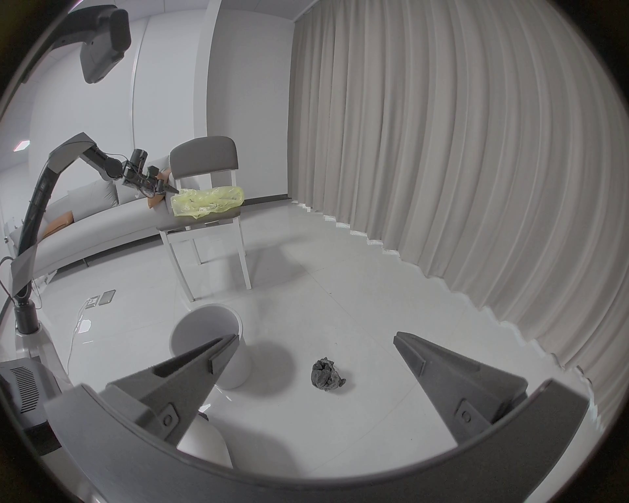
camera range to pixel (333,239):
57.4 in
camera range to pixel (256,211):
83.7 in
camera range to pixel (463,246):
30.9 in
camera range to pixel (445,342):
23.2 in
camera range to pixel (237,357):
16.1 in
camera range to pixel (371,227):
53.8 in
